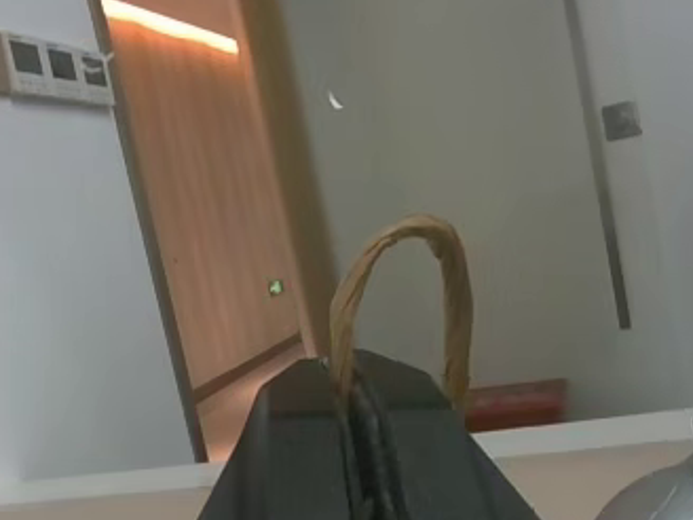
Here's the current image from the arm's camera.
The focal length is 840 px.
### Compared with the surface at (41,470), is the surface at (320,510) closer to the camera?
yes

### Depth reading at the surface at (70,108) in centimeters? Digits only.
115.4

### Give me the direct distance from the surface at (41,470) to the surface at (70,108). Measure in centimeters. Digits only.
50.7

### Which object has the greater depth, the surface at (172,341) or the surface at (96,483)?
surface at (172,341)

